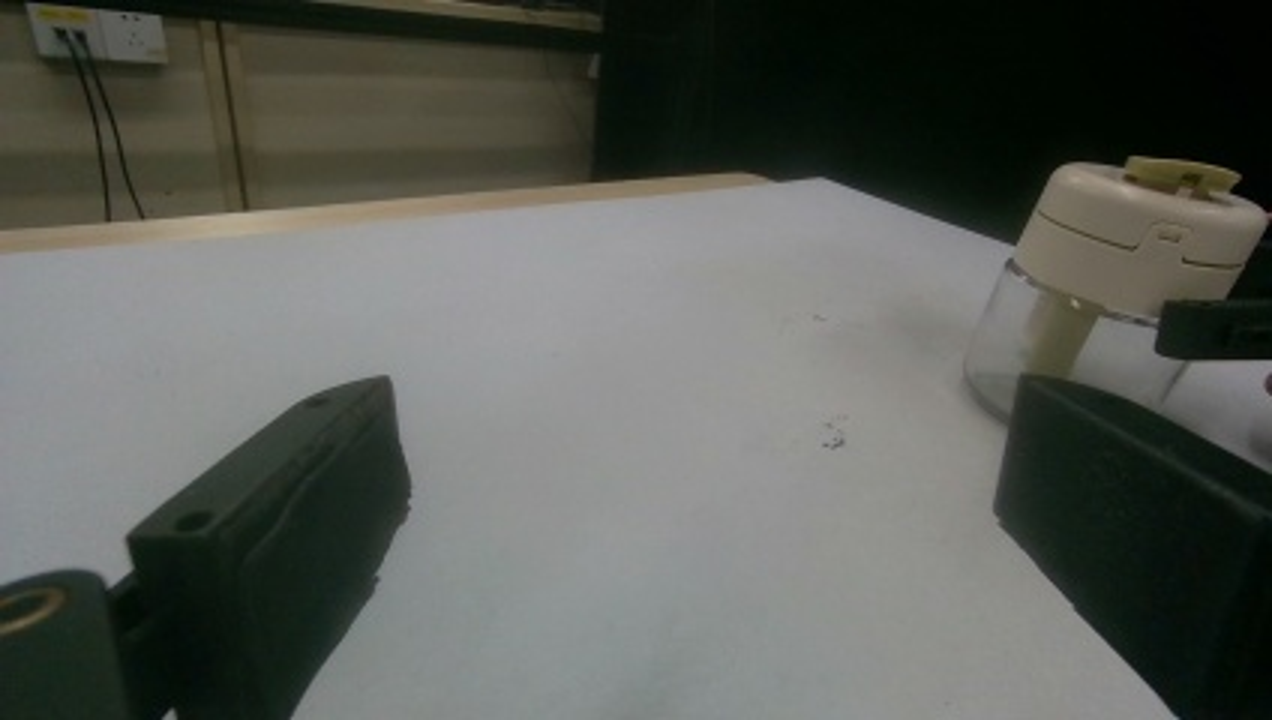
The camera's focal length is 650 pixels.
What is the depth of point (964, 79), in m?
0.78
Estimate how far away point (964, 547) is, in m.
0.23
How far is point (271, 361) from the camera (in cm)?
26.4
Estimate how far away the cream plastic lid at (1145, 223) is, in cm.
25.0
